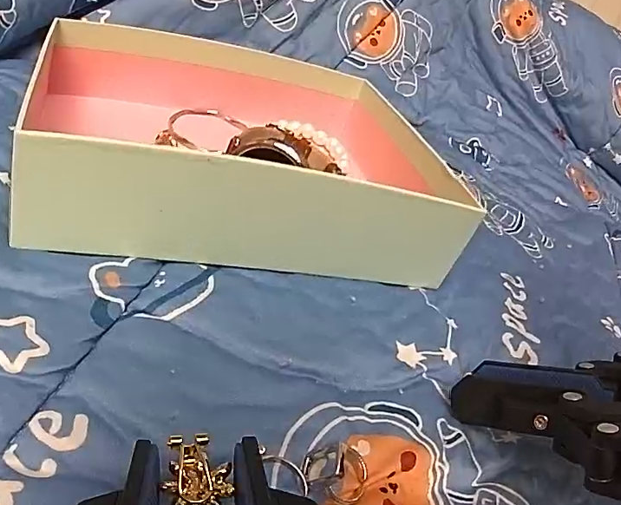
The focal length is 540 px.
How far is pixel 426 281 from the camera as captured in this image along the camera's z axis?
25.6cm

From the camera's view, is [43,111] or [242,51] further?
[242,51]

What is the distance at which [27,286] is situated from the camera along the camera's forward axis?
15.6cm

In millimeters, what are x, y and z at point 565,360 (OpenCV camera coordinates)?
(139, 52, 258)

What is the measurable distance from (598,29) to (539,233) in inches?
16.00

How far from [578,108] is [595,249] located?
0.751 ft

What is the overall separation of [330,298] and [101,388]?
0.104m

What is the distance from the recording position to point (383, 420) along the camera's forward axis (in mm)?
175

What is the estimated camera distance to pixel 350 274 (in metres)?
0.236

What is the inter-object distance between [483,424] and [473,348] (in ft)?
0.183

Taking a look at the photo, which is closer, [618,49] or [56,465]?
[56,465]

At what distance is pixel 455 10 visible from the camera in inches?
18.95

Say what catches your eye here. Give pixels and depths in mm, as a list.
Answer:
- small gold star-shaped brooch [196,480]: 111 mm

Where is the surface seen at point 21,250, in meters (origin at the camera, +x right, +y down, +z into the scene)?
(-0.101, -0.003, 0.168)

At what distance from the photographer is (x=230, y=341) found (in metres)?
0.176

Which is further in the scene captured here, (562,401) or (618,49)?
(618,49)

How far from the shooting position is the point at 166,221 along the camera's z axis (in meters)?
0.188

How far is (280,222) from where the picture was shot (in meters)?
0.205
